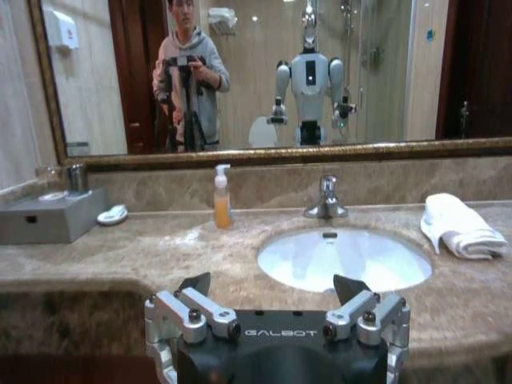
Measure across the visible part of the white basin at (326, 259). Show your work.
Physical size ≈ 39.6 cm
Opposite edges: (257, 261), (426, 257)
Size in the image = √((426 - 257)² + (261 - 257)²) = 169 px
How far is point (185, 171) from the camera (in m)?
0.854
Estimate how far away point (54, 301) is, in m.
0.626
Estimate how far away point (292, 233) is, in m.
0.744
